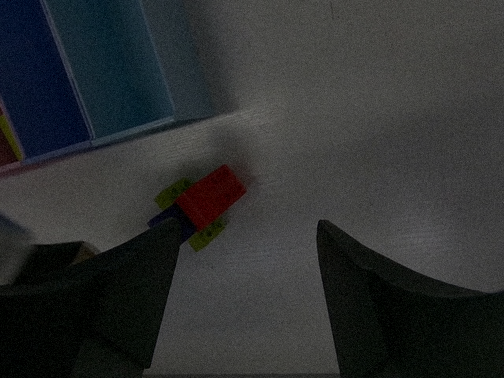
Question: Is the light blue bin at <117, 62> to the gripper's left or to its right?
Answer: Measured against the claw, the light blue bin at <117, 62> lies left.

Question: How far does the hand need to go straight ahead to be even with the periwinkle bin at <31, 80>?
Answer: The periwinkle bin at <31, 80> lies ahead of the gripper tips, along the gripper axis, by 6.6 in.

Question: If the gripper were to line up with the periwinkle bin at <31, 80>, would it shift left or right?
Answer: The side of the gripper that the periwinkle bin at <31, 80> is on is the left.

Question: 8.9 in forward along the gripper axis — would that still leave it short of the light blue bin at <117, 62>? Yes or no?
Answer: no

